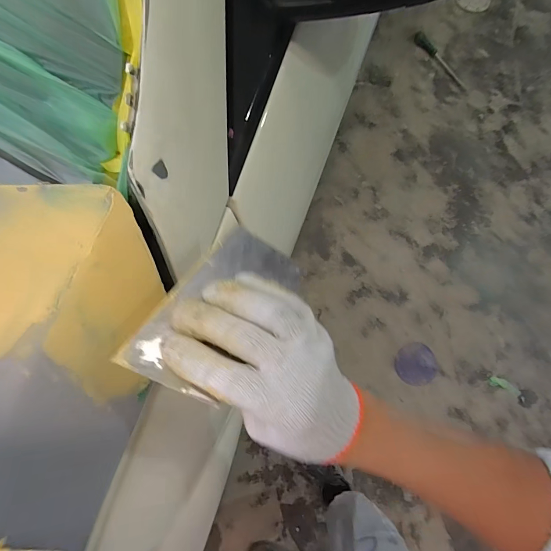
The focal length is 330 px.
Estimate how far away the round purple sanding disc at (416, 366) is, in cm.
112.5
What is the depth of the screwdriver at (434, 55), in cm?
131.3
